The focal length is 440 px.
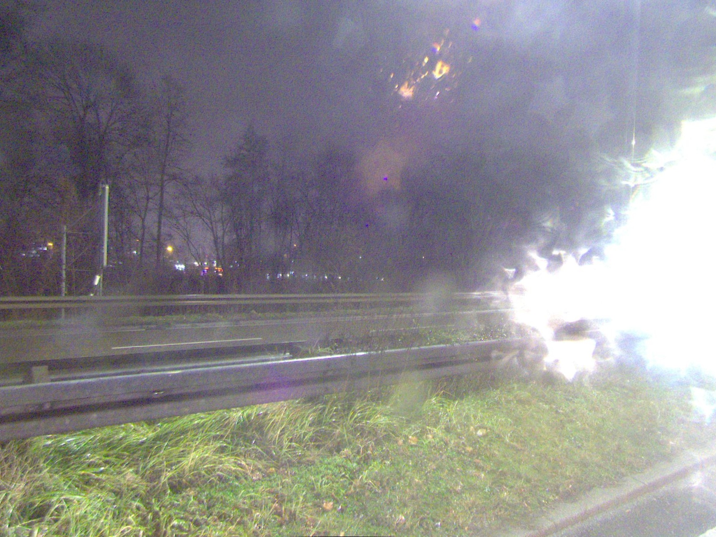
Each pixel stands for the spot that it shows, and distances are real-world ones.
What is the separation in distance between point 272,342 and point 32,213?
10.7 m

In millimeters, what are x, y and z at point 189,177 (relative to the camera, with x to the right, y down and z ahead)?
(-15996, -8261, 41203)

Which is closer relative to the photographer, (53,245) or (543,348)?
(543,348)

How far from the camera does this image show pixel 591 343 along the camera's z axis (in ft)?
18.3

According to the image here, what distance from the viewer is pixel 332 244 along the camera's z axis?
880 inches

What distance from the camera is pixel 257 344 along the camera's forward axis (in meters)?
8.25

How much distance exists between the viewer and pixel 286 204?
36.9 meters

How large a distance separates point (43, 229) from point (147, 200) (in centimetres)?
2614

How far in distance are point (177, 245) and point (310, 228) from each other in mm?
7926

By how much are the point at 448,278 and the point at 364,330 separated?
20.9 m

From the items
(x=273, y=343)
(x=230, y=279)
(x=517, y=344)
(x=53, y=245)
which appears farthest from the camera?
(x=230, y=279)

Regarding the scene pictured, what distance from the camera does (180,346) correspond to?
26.0ft

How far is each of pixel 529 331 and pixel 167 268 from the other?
1466 cm

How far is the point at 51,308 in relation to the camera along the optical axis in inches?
497

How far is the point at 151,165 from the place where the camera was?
36.9 m

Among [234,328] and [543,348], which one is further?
[234,328]

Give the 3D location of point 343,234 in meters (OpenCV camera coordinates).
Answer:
(-0.72, -1.60, 21.54)

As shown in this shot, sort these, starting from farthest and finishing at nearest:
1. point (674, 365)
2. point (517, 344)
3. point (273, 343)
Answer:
point (273, 343) → point (674, 365) → point (517, 344)

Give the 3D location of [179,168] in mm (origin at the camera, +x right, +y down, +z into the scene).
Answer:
(-16399, -8764, 40038)

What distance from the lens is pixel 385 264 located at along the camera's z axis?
2336cm

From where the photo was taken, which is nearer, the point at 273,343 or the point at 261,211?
the point at 273,343

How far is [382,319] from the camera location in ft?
12.7

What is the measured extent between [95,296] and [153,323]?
5.42 ft
